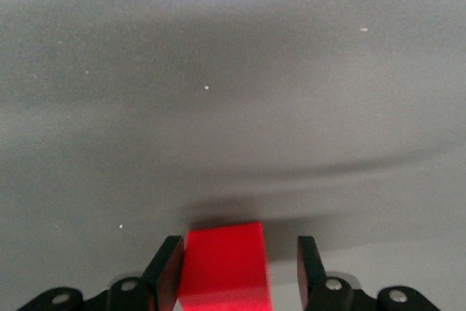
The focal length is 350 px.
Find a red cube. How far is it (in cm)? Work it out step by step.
Location: (223, 288)
Endpoints: (179, 291), (269, 279)
Size in the image = √((269 - 179)² + (291 - 279)²) = 91 px
Real size ≈ 3.4 cm
Depth = focal length × real size / size in the image = 350 × 3.4 / 91 = 13.1 cm
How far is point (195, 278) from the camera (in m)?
0.136
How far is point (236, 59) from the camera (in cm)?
12.4
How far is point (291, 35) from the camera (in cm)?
12.2
